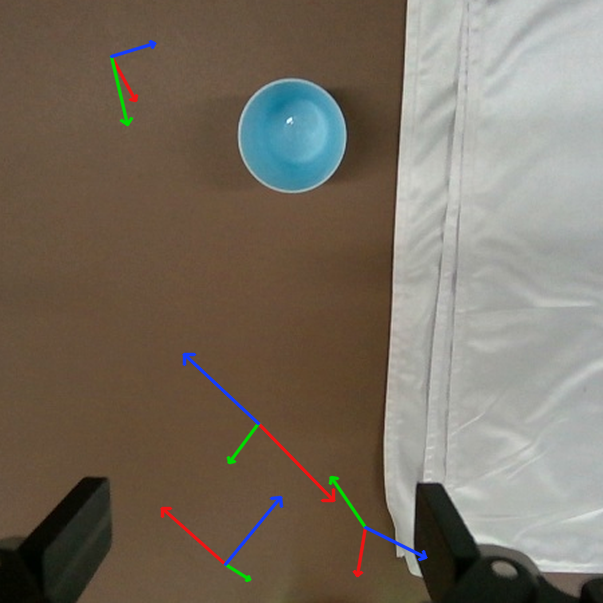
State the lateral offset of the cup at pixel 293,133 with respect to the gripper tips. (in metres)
0.007 to the right
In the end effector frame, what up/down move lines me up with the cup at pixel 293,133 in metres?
0.185 up
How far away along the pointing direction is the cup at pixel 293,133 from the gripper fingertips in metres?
0.285
